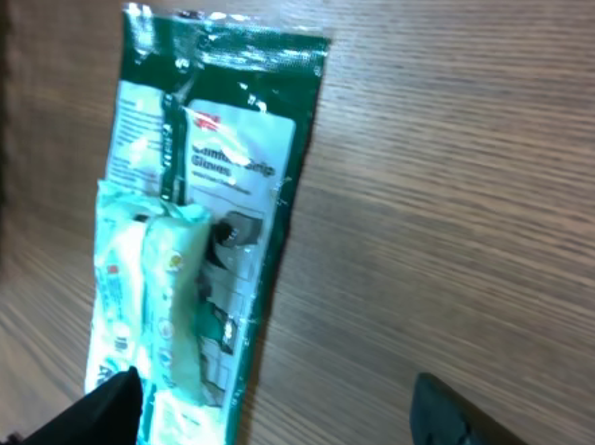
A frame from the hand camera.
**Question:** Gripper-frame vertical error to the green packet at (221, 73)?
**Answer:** up: 5.2 centimeters

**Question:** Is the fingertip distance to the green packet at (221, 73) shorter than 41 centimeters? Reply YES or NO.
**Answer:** YES

